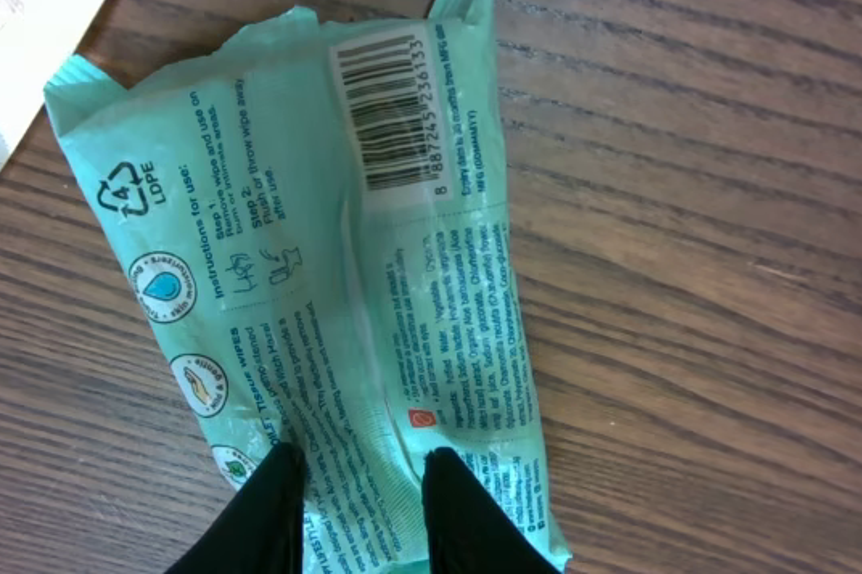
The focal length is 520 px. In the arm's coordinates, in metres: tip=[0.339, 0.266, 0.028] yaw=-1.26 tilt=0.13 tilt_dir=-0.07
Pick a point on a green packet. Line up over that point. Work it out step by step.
Green packet: at (290, 169)
Going straight down, the gripper lands at: (378, 465)
Error right in the image ≈ -0.014 m
Error up in the image ≈ 0.053 m
Image right, in the arm's axes = (cos(yaw), sin(yaw)) = (cos(-1.26), sin(-1.26)) = (0.306, -0.952)
Image up, in the arm's axes = (-sin(yaw), cos(yaw)) = (0.952, 0.306)
Move = error right * image right + error up * image up = -0.014 * (0.306, -0.952) + 0.053 * (0.952, 0.306) = (0.046, 0.030) m
Goal = tip + move = (0.339, 0.266) + (0.046, 0.030) = (0.385, 0.296) m
Distance to move = sqrt(0.046^2 + 0.030^2) = 0.055 m
Lined up before moving (within 0.02 m)? 0.055 >= 0.02, so no
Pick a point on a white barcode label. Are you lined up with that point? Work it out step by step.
White barcode label: at (381, 61)
Going straight down, the gripper lands at: (378, 465)
Error right in the image ≈ 0.000 m
Error up in the image ≈ 0.070 m
Image right, in the arm's axes = (cos(yaw), sin(yaw)) = (cos(-1.26), sin(-1.26)) = (0.306, -0.952)
Image up, in the arm's axes = (-sin(yaw), cos(yaw)) = (0.952, 0.306)
Move = error right * image right + error up * image up = 0.000 * (0.306, -0.952) + 0.070 * (0.952, 0.306) = (0.067, 0.021) m
Goal = tip + move = (0.339, 0.266) + (0.067, 0.021) = (0.406, 0.287) m
Distance to move = sqrt(0.067^2 + 0.021^2) = 0.070 m
Lined up (within 0.02 m)? 0.070 >= 0.02, so no
